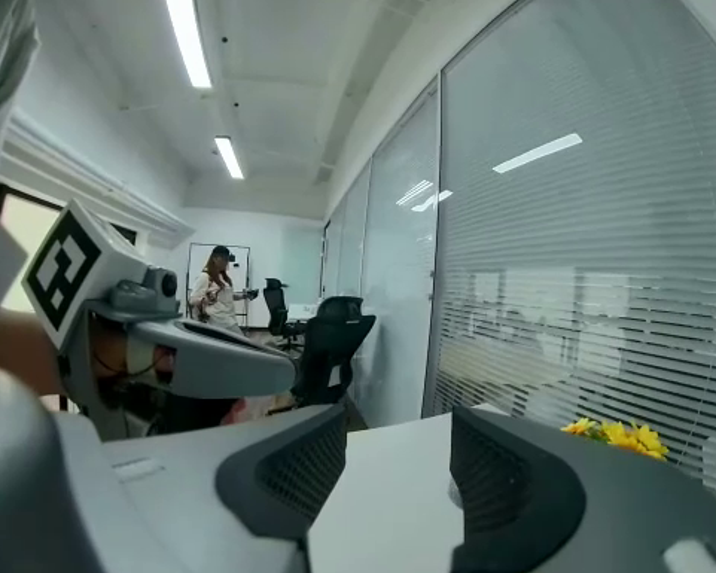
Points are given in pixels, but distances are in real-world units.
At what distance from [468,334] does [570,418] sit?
17.19 inches

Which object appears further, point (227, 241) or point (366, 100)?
point (227, 241)

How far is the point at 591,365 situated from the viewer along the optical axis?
31.7 centimetres

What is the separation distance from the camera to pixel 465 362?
2.410 ft

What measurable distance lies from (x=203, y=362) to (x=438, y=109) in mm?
1364

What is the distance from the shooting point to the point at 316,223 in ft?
17.80

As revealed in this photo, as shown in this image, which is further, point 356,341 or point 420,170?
point 356,341

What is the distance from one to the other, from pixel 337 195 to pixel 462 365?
12.208 feet

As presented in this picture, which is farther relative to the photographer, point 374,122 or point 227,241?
point 227,241

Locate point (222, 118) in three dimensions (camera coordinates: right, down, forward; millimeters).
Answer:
(-2239, -2659, 2938)

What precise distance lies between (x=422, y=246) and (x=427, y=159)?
468mm

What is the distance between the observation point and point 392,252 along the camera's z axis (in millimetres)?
1417

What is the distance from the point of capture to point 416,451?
38.9 centimetres

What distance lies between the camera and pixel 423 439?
16.89 inches

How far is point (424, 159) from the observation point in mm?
1074

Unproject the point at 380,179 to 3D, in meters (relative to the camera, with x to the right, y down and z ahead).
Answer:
(0.165, -0.885, 1.756)

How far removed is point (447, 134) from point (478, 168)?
13.23 inches

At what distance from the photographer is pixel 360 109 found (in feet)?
9.34

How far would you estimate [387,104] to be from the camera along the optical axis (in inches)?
68.86

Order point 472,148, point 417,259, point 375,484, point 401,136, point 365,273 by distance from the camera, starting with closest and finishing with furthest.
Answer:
point 375,484 → point 472,148 → point 417,259 → point 401,136 → point 365,273

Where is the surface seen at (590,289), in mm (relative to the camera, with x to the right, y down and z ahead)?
(512, 0, 343)

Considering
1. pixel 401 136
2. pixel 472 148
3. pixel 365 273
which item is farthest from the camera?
pixel 365 273

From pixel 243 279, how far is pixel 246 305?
613 mm
